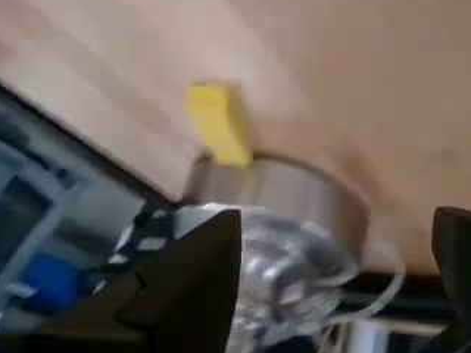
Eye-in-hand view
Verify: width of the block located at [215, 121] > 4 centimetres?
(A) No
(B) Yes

A

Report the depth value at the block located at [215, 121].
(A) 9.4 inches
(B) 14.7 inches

A

